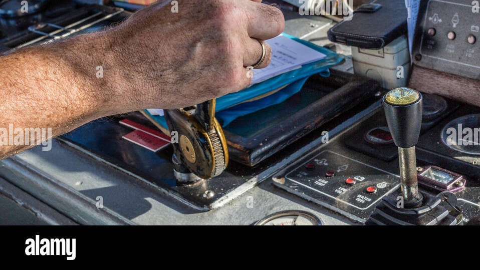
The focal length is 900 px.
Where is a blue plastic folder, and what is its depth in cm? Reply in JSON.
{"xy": [270, 87], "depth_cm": 112.8}
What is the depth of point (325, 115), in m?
1.098
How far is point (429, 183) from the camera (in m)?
0.983
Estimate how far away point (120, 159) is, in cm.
106.0
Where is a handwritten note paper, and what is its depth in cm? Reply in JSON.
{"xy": [286, 57], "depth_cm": 118.6}
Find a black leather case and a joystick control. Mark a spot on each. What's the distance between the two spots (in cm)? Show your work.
Black leather case: pixel (374, 22), depth ≈ 118.8 cm
Joystick control: pixel (408, 190), depth ≈ 89.9 cm
Gap across the image ≈ 17.0 cm
Depth gap = 118.8 − 89.9 = 28.9 cm
Total distance = √(gap across the image² + depth gap²) = √(17.0² + 28.9²) = 33.5 cm
